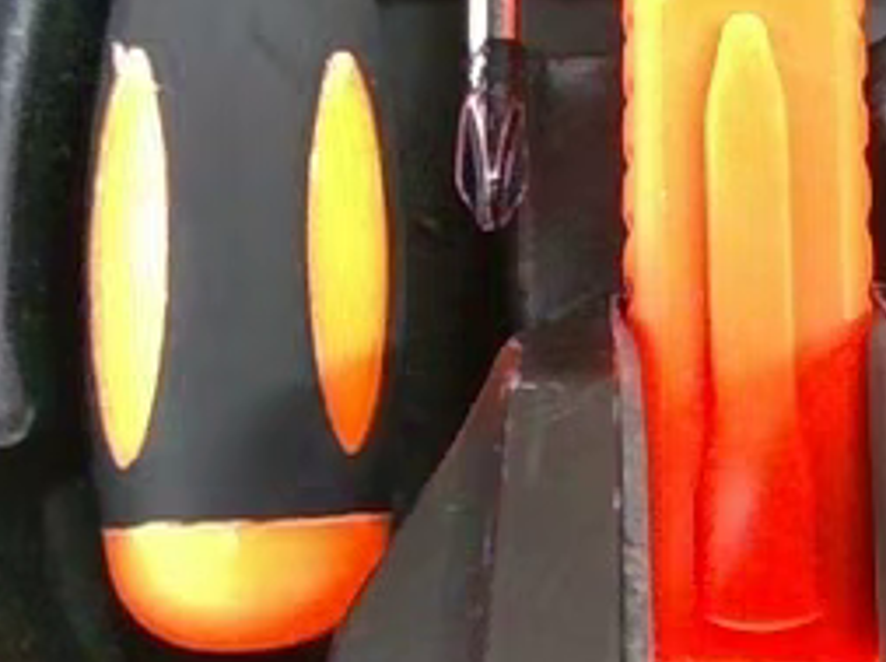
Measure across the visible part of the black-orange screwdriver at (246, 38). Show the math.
Actual size ≈ 2.1 cm
Edge pixels: (110, 38), (379, 38)
Apparent size = 379 - 110 = 269 px
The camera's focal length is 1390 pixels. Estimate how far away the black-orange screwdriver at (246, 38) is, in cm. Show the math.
Distance from the camera = focal length * actual size / apparent size = 1390 * 2.1 / 269 = 10.9 cm
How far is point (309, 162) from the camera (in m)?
0.11
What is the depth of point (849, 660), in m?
0.09
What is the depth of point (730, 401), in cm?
9.1
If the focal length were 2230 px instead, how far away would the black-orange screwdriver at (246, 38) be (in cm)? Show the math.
Distance from the camera = focal length * actual size / apparent size = 2230 * 2.1 / 269 = 17.4 cm
